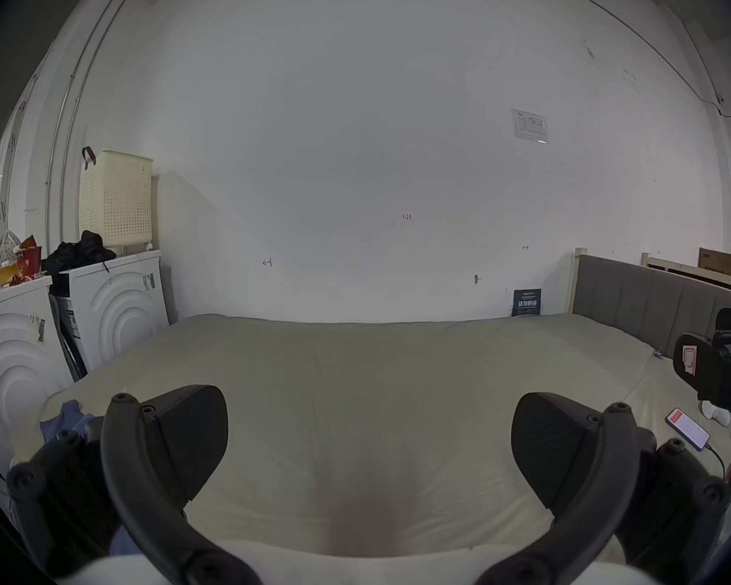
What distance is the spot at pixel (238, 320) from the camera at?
The camera is 111.0 cm from the spot at pixel (238, 320).

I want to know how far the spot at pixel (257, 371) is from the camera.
69.7 cm, roughly.

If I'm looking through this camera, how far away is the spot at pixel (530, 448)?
I'd estimate 6.7 cm.

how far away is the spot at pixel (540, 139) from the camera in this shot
Roughly 93.5 cm.

